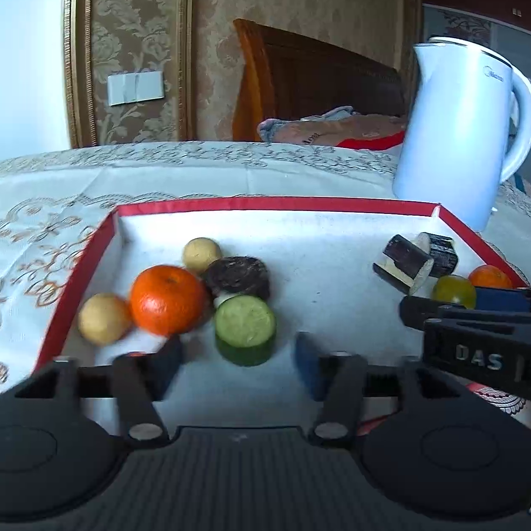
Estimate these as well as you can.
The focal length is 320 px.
To grasp the tangerine at (168, 299), what opening width is needed? Roughly is fine.
4 cm

Which is closer: the wooden headboard at (295, 75), the green cucumber chunk at (245, 325)?
the green cucumber chunk

What gripper opening do I need for the green cucumber chunk at (245, 325)? Roughly is fine.
3 cm

i need the depth for the tangerine at (168, 299)
Roughly is fine.
16 cm

